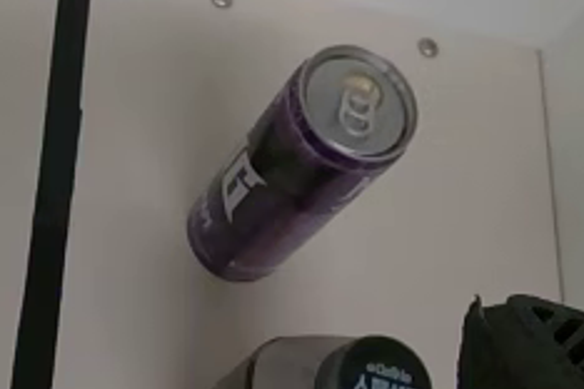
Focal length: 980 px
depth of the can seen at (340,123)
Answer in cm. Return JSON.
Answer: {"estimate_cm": 40.3}
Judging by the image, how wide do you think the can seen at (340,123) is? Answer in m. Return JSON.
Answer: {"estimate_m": 0.052}
